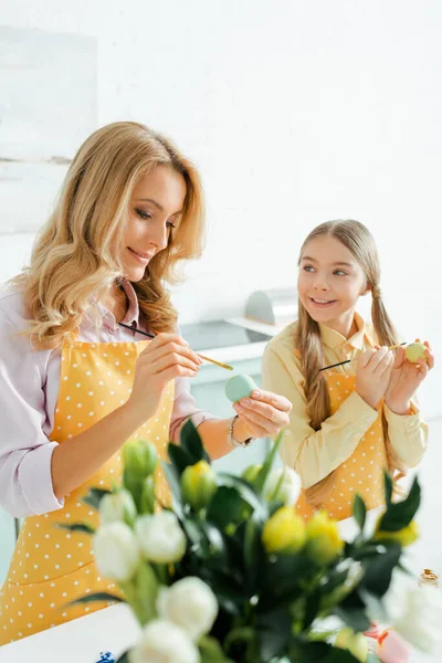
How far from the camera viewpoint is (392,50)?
12.5 ft

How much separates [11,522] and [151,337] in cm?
116

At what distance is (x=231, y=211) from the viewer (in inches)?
125

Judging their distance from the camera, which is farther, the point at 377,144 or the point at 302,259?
the point at 377,144

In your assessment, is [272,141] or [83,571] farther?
[272,141]

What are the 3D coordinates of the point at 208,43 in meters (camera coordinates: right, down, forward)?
(-0.05, -1.23, 2.96)

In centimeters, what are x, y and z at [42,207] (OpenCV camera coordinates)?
(-66, -46, 256)

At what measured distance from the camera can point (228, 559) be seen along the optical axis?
0.62m

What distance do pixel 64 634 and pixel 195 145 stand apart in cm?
231

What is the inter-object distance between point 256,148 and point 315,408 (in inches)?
70.3

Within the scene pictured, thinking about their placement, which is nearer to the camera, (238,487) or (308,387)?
(238,487)

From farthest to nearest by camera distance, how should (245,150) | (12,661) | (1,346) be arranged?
(245,150), (1,346), (12,661)

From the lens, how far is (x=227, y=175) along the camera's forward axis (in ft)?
10.3

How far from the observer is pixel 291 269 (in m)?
3.48

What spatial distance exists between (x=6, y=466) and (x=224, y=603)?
0.76m

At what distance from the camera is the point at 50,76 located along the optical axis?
2.50 m

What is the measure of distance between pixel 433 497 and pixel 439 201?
78.6 inches

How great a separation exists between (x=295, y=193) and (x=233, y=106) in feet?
1.86

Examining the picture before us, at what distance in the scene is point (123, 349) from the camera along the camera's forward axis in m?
1.42

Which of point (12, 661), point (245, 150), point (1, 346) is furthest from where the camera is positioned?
point (245, 150)

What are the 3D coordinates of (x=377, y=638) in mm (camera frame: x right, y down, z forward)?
(222, 436, 987)

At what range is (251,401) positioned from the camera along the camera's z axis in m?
1.29

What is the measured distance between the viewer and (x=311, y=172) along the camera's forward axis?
11.5 ft
